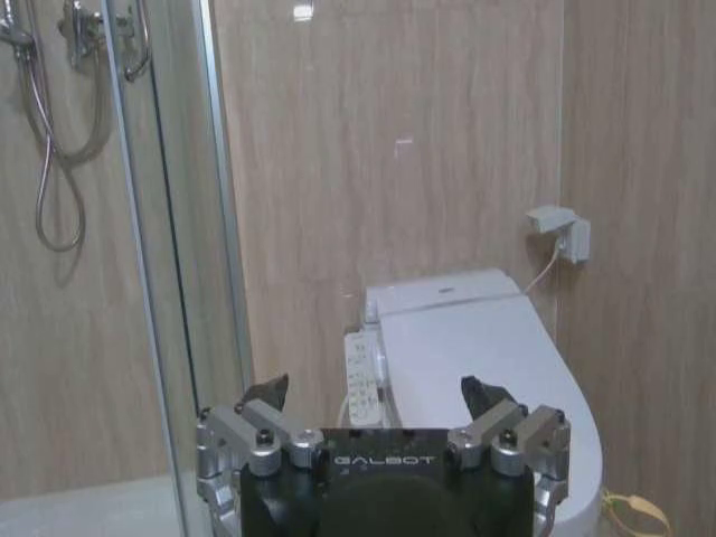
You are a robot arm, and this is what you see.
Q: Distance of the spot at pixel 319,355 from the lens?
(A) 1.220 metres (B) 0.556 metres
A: A
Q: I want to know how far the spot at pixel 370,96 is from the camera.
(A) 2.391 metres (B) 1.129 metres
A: B
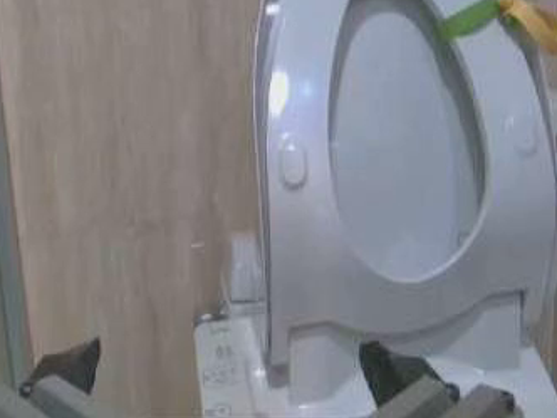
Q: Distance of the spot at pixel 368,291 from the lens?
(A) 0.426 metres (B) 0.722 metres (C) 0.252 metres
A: B
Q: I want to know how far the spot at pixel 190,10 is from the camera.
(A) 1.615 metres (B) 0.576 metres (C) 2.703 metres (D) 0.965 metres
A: D
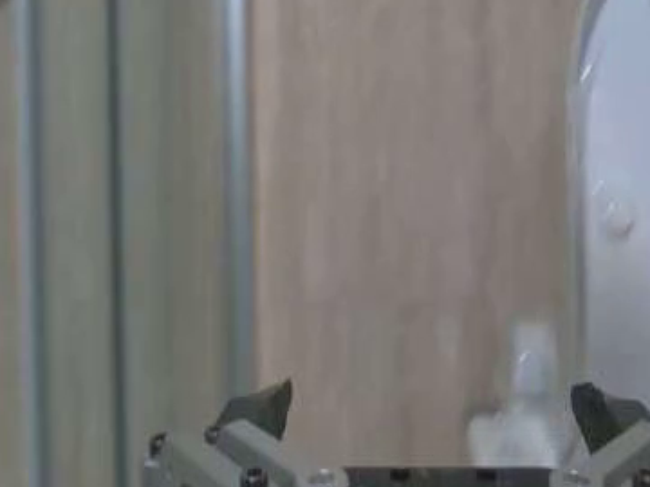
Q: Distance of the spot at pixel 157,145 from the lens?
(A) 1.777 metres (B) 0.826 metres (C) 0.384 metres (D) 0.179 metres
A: B
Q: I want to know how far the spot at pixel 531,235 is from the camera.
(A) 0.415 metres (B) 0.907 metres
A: B
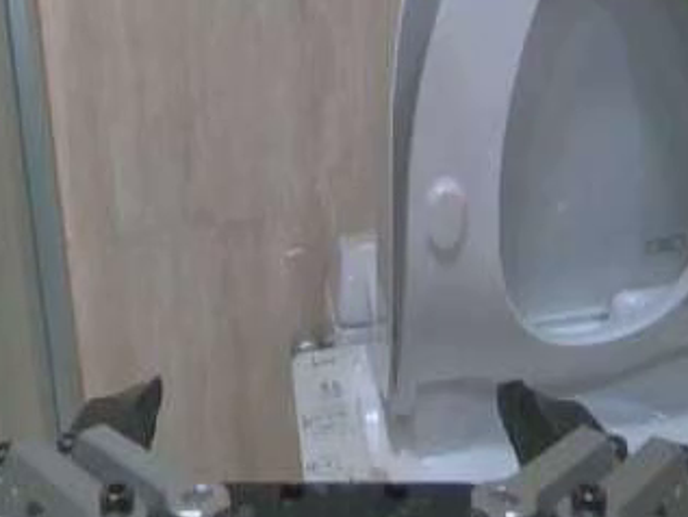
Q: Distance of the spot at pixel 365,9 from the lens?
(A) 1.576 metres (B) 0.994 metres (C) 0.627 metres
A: B
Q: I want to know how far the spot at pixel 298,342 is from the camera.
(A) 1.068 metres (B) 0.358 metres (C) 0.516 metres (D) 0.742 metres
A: A
